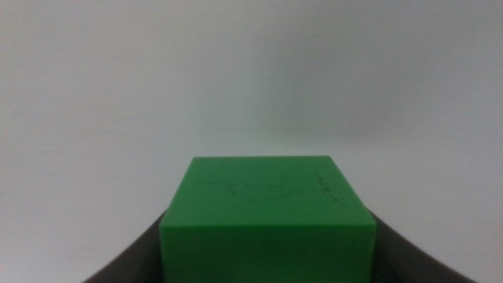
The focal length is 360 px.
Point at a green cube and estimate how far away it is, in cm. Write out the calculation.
Location: (268, 221)
Edges: (162, 219), (373, 219)
Apparent size = 373 - 162 = 211 px
Actual size: about 5.3 cm
Depth = focal length * actual size / apparent size = 360 * 5.3 / 211 = 9.0 cm
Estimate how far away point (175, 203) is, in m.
0.096
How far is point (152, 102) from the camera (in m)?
0.170
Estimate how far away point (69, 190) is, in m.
0.178
